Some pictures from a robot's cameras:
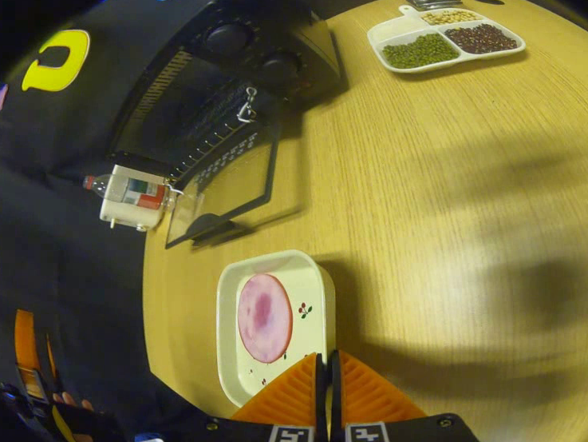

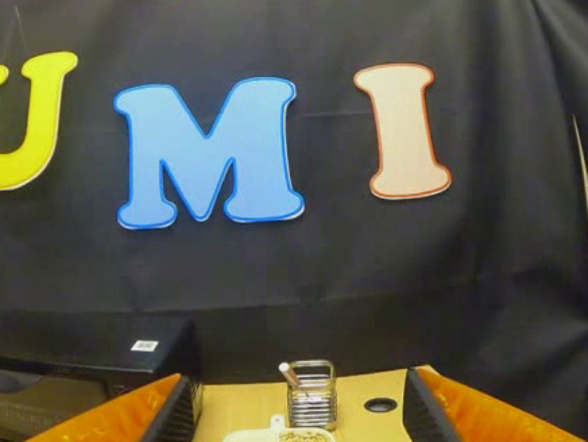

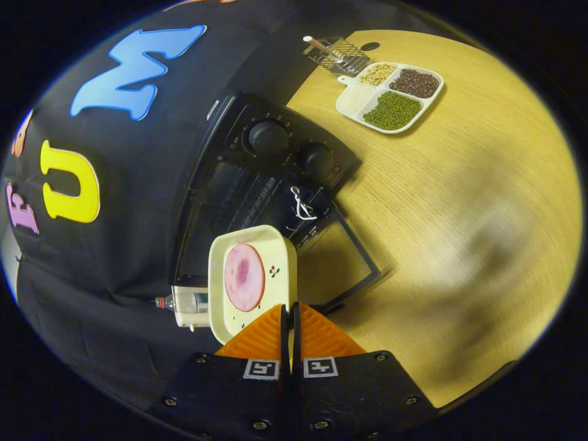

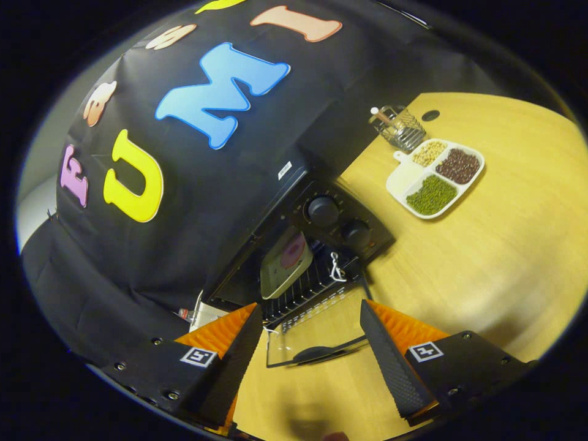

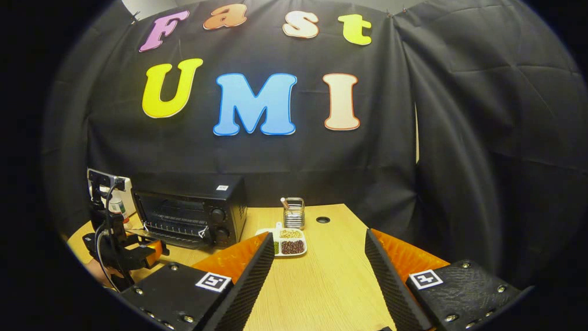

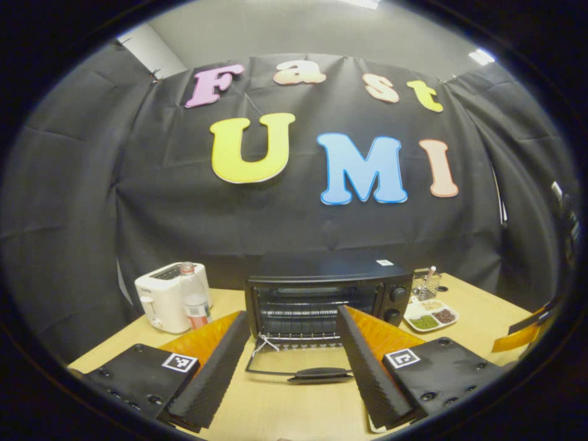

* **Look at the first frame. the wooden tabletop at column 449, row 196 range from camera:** 5.9 inches.
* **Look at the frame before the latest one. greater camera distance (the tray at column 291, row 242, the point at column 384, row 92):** The point at column 384, row 92.
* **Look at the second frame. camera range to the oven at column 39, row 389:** 16.9 inches.
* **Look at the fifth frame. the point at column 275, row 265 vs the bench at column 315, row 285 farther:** The point at column 275, row 265.
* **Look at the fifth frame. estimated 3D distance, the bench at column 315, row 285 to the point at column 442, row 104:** 38.3 inches.
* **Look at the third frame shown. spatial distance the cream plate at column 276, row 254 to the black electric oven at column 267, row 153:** 4.3 inches.
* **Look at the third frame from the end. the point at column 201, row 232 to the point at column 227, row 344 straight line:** 27.3 inches.
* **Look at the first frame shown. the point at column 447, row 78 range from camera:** 6.5 inches.
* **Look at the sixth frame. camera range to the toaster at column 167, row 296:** 14.5 inches.
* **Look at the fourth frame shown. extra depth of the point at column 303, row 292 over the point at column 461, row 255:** 5.1 inches.
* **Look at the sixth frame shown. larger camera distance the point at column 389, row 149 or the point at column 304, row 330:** The point at column 389, row 149.
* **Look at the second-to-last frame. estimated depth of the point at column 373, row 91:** 31.4 inches.
